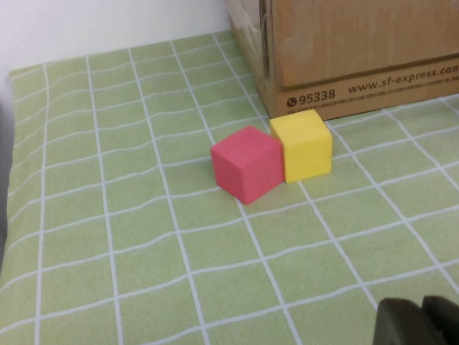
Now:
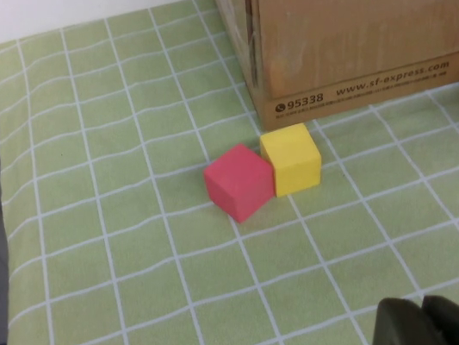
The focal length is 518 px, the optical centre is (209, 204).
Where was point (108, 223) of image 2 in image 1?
[111, 204]
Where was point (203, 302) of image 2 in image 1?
[203, 272]
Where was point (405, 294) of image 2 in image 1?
[423, 267]
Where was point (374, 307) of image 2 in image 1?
[387, 279]
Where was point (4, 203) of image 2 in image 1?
[10, 194]
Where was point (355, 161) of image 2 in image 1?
[368, 153]
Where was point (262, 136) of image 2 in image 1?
[272, 121]
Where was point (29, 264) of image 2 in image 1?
[26, 239]
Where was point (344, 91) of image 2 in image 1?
[357, 89]
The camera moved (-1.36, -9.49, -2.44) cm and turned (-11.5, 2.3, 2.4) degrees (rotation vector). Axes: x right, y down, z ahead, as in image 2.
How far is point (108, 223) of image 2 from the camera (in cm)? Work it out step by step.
In image 1: (111, 204)
Lens distortion: small
Without the rotation = (111, 204) rotated by (11.5, -2.3, -2.4) degrees = (85, 103)
Disparity in y = 103 − 223 = -120 px
Pixels from centre = 103 − 204 = -101 px
Depth = (focal length × move down − pixels from centre × move ahead) / disparity = (518 × (-9.49) − (-101) × (-2.44)) / (-120) = (-4915.82 − 246.44) / (-120) = -5162.26 / (-120) = 43.0 cm
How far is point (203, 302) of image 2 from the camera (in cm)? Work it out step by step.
In image 1: (203, 272)
Lens distortion: small
Without the rotation = (203, 272) rotated by (11.5, -2.3, -2.4) degrees = (183, 168)
Disparity in y = 168 − 302 = -134 px
Pixels from centre = 168 − 204 = -36 px
Depth = (focal length × move down − pixels from centre × move ahead) / disparity = (518 × (-9.49) − (-36) × (-2.44)) / (-134) = (-4915.82 − 87.84) / (-134) = -5003.66 / (-134) = 37.3 cm
